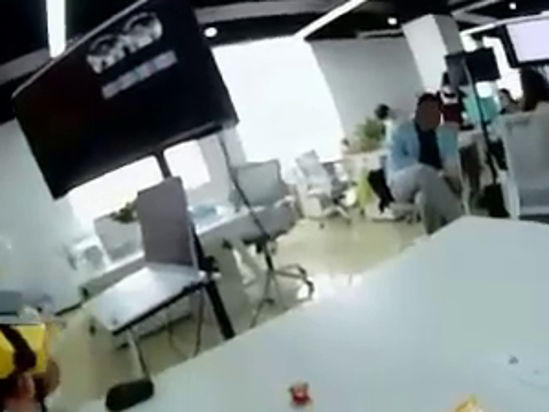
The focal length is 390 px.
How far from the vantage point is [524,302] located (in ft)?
2.438

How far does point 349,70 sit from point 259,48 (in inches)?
49.78

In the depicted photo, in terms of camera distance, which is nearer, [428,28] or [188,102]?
[188,102]

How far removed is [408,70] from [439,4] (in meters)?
1.272

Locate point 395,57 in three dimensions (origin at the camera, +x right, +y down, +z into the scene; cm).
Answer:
(186.2, -226.8, 537.3)

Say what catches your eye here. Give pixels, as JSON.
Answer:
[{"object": "single small red sweet", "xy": [300, 390]}]

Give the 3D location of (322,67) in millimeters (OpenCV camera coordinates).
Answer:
(703, -1917, 5099)

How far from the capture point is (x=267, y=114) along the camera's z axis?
192.87 inches

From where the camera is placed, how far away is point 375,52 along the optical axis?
5294 millimetres

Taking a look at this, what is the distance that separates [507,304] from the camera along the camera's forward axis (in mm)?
768

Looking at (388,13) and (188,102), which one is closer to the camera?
(188,102)

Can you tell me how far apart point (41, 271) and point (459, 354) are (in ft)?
13.860

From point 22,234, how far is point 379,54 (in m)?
5.256

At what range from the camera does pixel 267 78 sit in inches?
193.87

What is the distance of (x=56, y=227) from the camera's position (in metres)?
3.763

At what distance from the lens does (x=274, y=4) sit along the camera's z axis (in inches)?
146.54

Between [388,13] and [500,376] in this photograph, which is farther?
[388,13]

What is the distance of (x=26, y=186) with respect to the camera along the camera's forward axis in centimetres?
366.9
